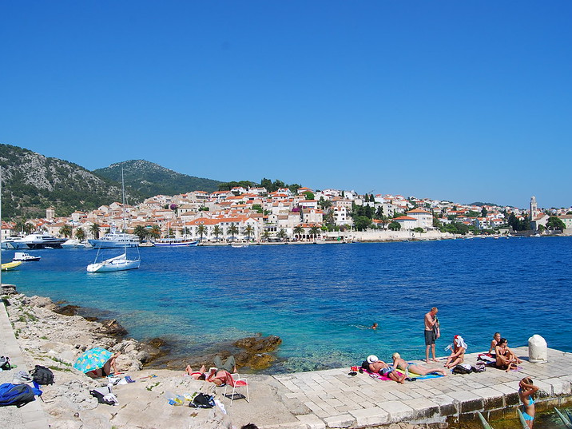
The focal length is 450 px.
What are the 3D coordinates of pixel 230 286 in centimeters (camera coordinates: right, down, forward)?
(-388, 504, 3156)

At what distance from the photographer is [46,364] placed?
948cm

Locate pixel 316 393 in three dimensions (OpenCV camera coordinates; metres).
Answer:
(0.53, 3.10, 7.82)

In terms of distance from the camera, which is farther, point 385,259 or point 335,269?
point 385,259

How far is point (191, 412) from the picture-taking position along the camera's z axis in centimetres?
662

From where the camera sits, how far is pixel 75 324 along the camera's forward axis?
58.0 feet

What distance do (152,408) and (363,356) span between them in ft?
24.1

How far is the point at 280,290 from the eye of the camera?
94.9ft

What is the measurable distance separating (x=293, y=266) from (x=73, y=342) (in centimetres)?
3664

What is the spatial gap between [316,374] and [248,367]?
11.3ft

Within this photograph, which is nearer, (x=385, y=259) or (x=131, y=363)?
(x=131, y=363)

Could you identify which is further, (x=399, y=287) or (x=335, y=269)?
(x=335, y=269)

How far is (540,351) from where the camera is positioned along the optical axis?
9300 mm

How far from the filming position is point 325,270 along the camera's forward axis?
45.1m

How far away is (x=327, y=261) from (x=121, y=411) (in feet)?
172

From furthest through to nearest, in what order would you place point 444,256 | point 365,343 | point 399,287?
point 444,256 > point 399,287 > point 365,343

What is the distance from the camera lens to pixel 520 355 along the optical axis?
1001 centimetres

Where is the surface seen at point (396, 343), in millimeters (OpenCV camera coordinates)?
(3481, 4079, 14196)

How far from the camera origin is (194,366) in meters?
11.7

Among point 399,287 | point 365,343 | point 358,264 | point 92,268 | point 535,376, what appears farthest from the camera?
point 358,264

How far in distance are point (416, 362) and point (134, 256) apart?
68.4 meters

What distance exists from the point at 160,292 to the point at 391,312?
49.3ft

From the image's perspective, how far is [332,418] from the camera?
266 inches
